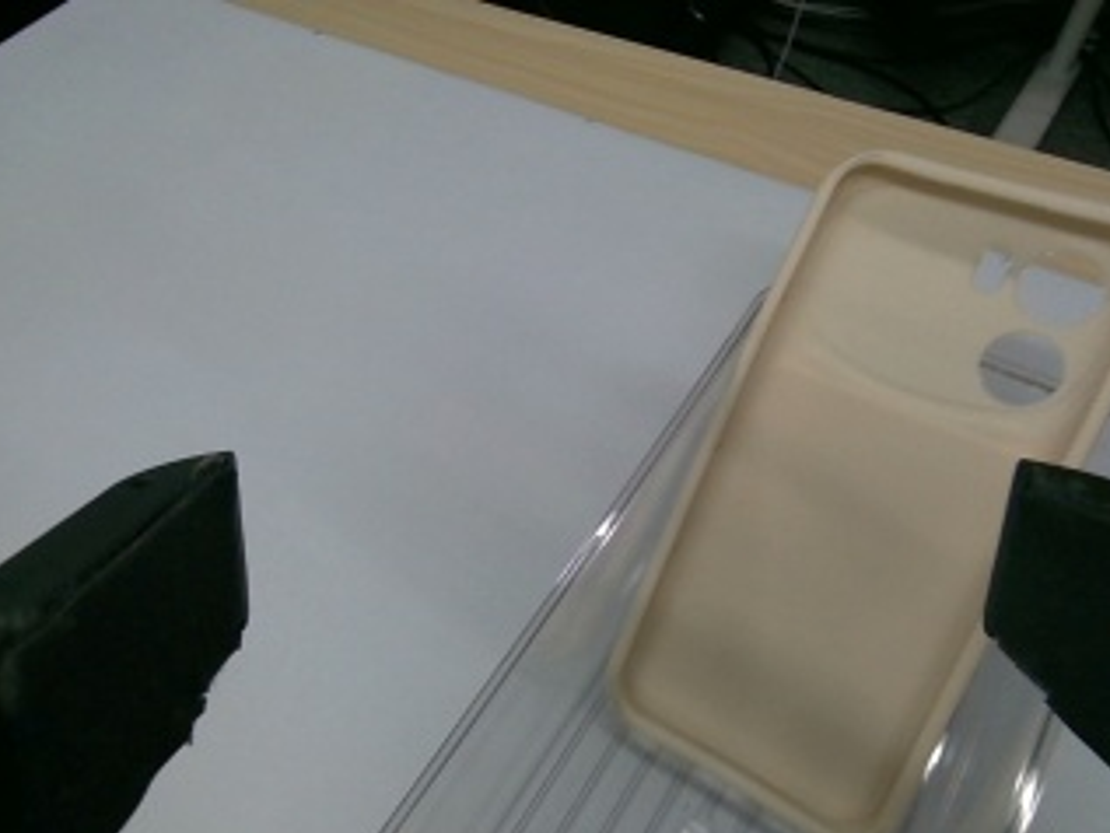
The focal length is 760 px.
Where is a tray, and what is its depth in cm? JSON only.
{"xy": [540, 771], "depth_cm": 21.9}
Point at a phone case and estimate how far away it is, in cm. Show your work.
Pixel: (793, 656)
Opposite edges: (726, 779), (1022, 187)
Apparent size = sqrt((1022 - 726)^2 + (779 - 187)^2) = 662 px
Actual size ≈ 17.2 cm
Depth = focal length * actual size / apparent size = 760 * 17.2 / 662 = 19.7 cm
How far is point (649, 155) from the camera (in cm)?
34.6
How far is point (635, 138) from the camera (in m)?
0.35
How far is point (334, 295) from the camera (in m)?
0.33
